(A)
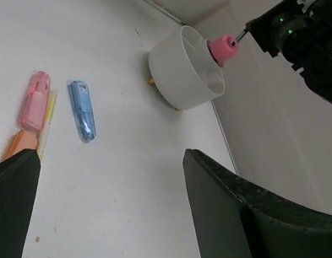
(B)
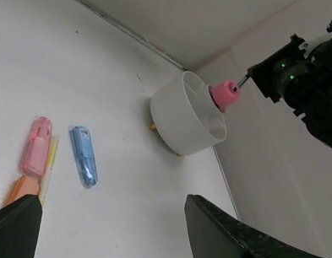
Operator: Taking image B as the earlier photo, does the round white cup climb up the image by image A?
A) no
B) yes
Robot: B
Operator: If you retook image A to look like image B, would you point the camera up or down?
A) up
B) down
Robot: A
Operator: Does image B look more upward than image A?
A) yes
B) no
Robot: A
